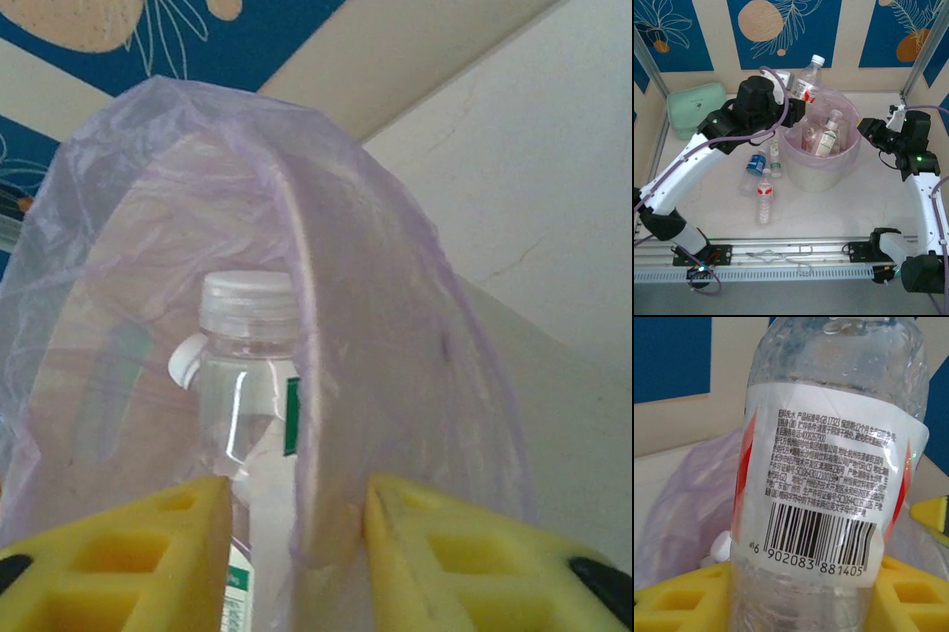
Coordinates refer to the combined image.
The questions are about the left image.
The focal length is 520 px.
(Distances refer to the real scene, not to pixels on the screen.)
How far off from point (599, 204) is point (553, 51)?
16.3 centimetres

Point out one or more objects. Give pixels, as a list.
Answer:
- capped bottle [248,382]
- pink bag [399,290]

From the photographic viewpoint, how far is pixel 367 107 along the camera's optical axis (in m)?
0.612

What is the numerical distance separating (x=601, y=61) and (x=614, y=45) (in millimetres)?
13

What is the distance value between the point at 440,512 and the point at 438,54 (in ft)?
1.861

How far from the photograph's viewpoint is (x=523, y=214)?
0.427m

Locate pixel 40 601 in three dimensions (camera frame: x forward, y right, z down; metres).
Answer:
(0.055, -0.030, 0.031)

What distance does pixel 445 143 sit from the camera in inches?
20.37

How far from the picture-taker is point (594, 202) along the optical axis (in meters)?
0.383

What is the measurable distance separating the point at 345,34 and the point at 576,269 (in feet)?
1.083

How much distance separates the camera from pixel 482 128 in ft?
1.597

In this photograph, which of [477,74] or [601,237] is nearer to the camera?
[601,237]

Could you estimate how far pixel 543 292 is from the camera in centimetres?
39.4

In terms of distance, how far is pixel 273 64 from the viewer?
55.8 cm

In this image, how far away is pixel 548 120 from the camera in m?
0.434

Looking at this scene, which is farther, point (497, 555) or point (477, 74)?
point (477, 74)

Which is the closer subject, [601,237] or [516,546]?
[516,546]

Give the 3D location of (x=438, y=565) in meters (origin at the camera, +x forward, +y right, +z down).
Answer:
(0.064, 0.015, 0.030)
